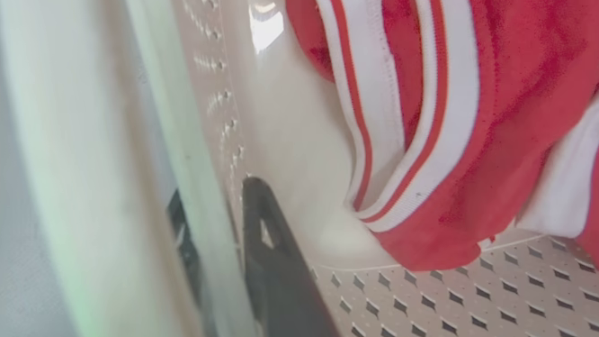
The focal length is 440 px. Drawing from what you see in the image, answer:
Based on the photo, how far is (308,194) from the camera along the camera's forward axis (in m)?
0.260

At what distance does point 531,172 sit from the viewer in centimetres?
20.8

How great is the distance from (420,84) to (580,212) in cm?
8.9

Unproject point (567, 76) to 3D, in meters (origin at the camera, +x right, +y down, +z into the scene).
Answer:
(0.105, -0.037, 0.187)

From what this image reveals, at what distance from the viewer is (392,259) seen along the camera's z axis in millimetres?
257

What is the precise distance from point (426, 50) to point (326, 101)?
0.236 feet

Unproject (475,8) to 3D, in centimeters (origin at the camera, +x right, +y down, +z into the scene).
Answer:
(6.9, -6.4, 18.4)

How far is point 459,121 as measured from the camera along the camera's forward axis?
20.1cm

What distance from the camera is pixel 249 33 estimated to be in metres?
0.228

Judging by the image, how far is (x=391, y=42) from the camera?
21.0 centimetres

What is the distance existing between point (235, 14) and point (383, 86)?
0.083m

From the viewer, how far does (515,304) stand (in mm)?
229

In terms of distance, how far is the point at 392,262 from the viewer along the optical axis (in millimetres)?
258

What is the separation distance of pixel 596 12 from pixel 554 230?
0.093 meters

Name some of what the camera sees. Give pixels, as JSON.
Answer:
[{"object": "white handle", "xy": [66, 124]}]
